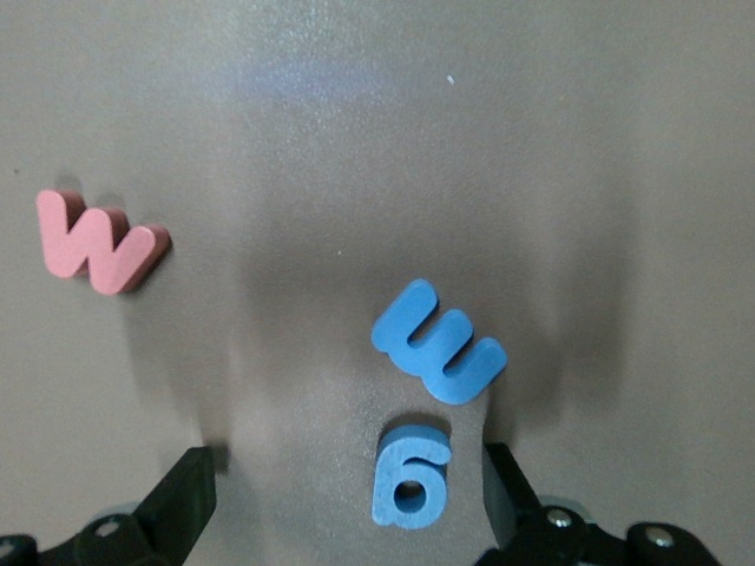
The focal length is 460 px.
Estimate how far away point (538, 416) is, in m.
0.144
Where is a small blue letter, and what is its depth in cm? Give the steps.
Position in the image: (413, 453)
Edges: (407, 529), (416, 426)
Span in pixels = √((416 - 407)² + (529 - 426)²) = 103 px
True span ≈ 3.4 cm
Depth = focal length × true span / span in pixels = 460 × 3.4 / 103 = 15.2 cm
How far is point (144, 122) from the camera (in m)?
0.131
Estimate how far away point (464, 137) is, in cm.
12.8
